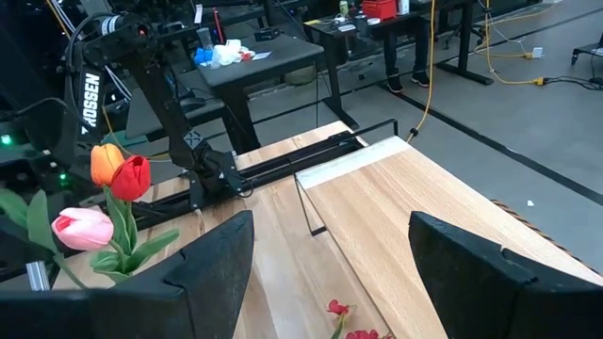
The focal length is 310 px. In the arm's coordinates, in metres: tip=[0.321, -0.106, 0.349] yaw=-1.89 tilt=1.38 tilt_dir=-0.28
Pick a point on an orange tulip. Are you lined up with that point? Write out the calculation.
Orange tulip: at (105, 155)
Spot straight below the gripper: below the image
Offset right in the image ≈ -0.223 m
Offset up in the image ≈ 0.180 m
Image right, in the arm's axes = (cos(yaw), sin(yaw)) = (cos(-1.89), sin(-1.89)) = (-0.314, -0.949)
Image up, in the arm's axes = (-sin(yaw), cos(yaw)) = (0.949, -0.314)
Move = offset right · image right + offset up · image up = -0.223 · (-0.314, -0.949) + 0.180 · (0.949, -0.314) = (0.241, 0.155) m
New position = tip + move = (0.321, -0.106) + (0.241, 0.155) = (0.562, 0.049) m
Distance to move = √(0.241² + 0.155²) = 0.287 m
Lined up (within 0.02 m)? 0.287 ≥ 0.02, so no
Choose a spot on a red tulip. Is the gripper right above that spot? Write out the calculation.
Red tulip: at (130, 183)
Spot straight below the gripper: below the image
Offset right in the image ≈ -0.189 m
Offset up in the image ≈ 0.148 m
Image right, in the arm's axes = (cos(yaw), sin(yaw)) = (cos(-1.89), sin(-1.89)) = (-0.314, -0.949)
Image up, in the arm's axes = (-sin(yaw), cos(yaw)) = (0.949, -0.314)
Move = offset right · image right + offset up · image up = -0.189 · (-0.314, -0.949) + 0.148 · (0.949, -0.314) = (0.200, 0.133) m
New position = tip + move = (0.321, -0.106) + (0.200, 0.133) = (0.521, 0.027) m
Distance to move = √(0.200² + 0.133²) = 0.240 m
Lined up (within 0.02 m)? 0.240 ≥ 0.02, so no
